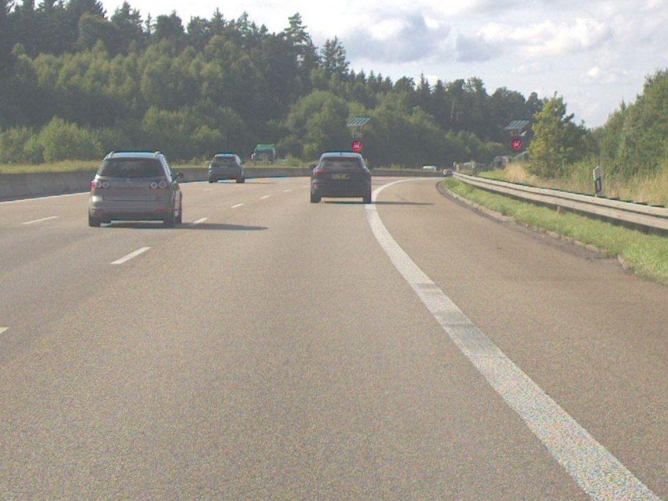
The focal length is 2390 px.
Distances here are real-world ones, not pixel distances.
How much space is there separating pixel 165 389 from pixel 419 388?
1637 millimetres

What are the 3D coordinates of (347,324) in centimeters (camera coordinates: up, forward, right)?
(-64, 2086, 12)

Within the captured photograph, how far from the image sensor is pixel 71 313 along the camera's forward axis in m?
21.9

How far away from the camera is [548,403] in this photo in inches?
567

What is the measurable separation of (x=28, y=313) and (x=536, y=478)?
446 inches

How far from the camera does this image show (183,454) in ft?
39.2

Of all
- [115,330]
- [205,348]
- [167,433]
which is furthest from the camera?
[115,330]

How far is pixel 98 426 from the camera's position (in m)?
13.2

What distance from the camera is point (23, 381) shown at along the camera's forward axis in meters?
15.6

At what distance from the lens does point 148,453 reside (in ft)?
39.3

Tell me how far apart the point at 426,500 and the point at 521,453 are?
173cm

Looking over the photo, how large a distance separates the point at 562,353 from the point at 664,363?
0.95 metres

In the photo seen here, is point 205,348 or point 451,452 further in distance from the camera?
point 205,348

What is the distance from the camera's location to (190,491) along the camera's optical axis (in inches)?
418

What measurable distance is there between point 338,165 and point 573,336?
181ft

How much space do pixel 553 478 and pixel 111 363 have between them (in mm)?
6402

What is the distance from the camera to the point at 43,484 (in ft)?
35.6

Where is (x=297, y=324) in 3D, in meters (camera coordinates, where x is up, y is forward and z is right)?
(-0.63, 20.82, -0.31)

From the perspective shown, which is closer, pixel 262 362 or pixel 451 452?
pixel 451 452

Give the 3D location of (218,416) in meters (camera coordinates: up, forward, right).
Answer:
(-0.94, 13.63, -0.66)

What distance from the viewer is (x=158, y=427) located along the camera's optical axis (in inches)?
510

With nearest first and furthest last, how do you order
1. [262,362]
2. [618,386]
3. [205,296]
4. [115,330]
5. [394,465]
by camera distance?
[394,465] → [618,386] → [262,362] → [115,330] → [205,296]

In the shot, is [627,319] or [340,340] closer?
[340,340]
